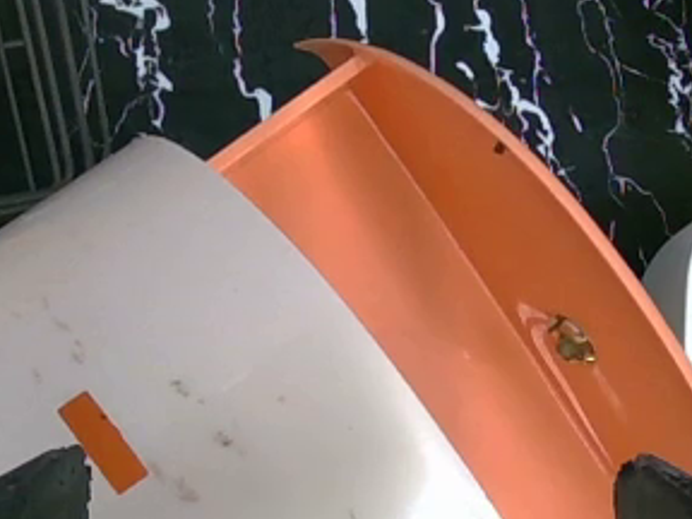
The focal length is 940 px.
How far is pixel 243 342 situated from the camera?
0.191 metres

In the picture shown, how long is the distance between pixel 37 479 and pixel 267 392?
67 millimetres

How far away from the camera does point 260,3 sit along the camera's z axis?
0.461m

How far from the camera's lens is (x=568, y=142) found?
0.508 m

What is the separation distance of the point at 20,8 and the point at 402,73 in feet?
0.796

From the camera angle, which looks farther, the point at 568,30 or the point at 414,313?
the point at 568,30

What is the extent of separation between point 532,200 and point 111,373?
0.104 m

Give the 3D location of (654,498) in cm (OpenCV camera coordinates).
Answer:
(4.3, 3.3, 12.7)

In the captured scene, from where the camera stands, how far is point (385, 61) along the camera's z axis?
9.43 inches

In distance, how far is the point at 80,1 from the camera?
43.3cm

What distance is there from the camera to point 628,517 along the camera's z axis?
0.460 feet

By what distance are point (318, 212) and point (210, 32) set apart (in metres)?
0.212

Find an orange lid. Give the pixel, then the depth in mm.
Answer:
(436, 279), 276 mm

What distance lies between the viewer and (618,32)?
52.6 cm

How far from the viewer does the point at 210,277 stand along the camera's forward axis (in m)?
0.198

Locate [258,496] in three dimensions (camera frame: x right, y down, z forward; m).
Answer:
(-0.017, 0.047, 0.182)

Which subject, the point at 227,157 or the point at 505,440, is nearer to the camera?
the point at 227,157

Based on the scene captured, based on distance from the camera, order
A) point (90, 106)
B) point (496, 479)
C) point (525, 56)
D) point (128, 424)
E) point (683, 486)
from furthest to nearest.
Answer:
1. point (525, 56)
2. point (90, 106)
3. point (496, 479)
4. point (128, 424)
5. point (683, 486)
